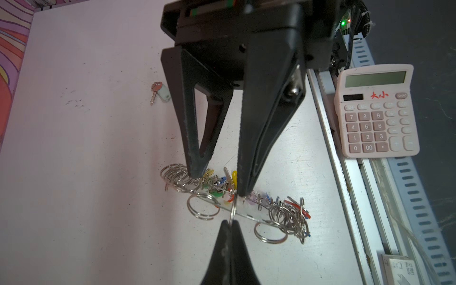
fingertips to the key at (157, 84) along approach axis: 12.5in.
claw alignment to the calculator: Right 10.0in / up 0.8in.
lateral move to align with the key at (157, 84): Left 6.4in.
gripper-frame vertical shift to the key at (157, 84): Up 1.1in.
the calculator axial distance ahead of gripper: 8.6in.
